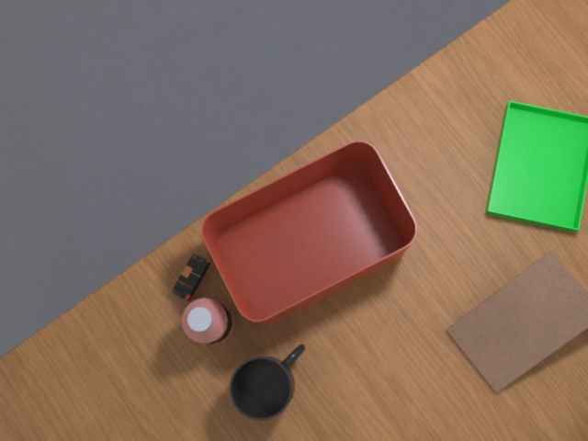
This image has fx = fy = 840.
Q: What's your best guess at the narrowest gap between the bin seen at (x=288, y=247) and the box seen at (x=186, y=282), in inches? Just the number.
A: 0.6
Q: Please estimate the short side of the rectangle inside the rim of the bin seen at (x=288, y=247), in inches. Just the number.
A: 5.8
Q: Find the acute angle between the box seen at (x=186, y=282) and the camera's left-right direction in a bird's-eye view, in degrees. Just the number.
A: 62
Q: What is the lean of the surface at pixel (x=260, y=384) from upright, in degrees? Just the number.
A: 90
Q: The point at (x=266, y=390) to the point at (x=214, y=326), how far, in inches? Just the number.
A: 5.7
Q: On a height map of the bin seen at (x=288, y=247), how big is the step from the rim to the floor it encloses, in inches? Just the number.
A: 5.4
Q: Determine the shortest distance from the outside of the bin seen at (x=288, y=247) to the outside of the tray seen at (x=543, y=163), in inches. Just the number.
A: 4.6
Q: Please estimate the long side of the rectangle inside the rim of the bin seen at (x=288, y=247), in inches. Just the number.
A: 9.5
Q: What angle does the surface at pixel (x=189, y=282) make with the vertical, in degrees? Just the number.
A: 89
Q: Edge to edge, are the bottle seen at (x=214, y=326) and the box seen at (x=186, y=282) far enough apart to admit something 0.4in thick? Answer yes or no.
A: yes
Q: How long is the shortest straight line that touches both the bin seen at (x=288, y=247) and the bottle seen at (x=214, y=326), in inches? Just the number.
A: 0.8
